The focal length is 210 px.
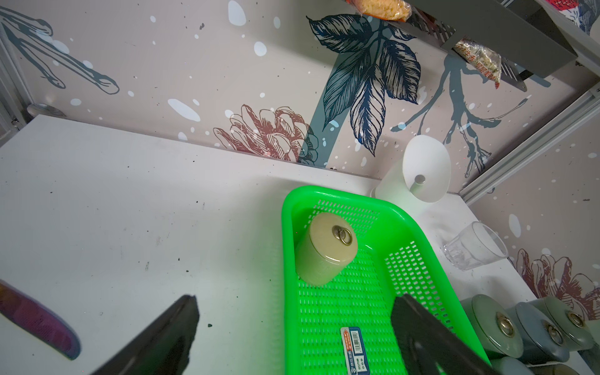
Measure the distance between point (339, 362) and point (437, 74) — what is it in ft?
1.857

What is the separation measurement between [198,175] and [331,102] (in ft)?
1.063

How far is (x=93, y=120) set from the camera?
0.426 m

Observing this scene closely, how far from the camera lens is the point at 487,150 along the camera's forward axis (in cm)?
68.0

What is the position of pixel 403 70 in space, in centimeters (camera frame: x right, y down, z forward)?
(23.8, -23.4, 46.4)

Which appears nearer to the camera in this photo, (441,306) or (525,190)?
(441,306)

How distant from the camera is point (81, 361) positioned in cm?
21.1

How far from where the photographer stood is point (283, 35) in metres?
0.388

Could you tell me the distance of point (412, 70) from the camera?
18.38 inches

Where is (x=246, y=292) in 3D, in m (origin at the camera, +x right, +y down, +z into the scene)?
(-0.072, 0.147, 0.304)

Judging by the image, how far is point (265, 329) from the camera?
0.283m

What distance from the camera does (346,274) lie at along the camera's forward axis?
369 mm

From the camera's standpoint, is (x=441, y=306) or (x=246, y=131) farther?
(x=246, y=131)

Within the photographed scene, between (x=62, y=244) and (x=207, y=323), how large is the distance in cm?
20.8

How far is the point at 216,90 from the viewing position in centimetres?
43.0

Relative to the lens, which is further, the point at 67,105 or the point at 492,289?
the point at 492,289

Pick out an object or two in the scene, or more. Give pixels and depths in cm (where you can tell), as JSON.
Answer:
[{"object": "comb", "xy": [35, 321]}, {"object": "green basket", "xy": [288, 260], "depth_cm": 25.3}, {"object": "olive tea canister", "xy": [324, 253], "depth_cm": 27.7}]

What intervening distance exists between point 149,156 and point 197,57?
0.194m
